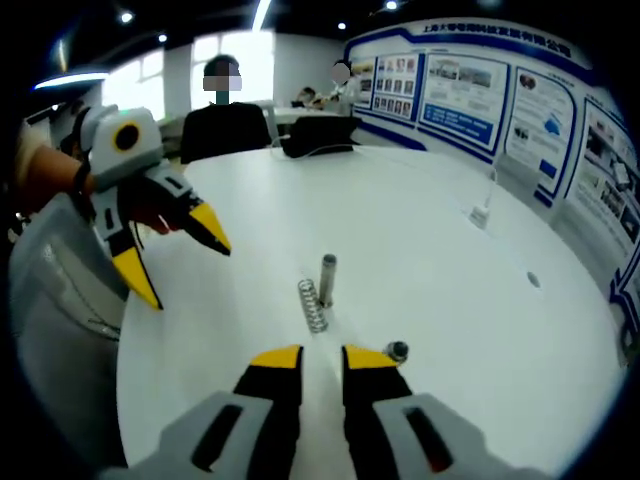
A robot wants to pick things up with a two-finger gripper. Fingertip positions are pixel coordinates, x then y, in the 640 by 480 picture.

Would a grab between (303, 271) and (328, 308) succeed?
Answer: Yes

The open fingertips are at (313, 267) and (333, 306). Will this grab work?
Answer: Yes

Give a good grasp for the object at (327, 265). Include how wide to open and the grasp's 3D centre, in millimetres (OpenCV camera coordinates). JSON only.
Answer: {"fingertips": [[310, 269], [334, 305]], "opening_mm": 43, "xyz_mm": [-1, 33, 177]}

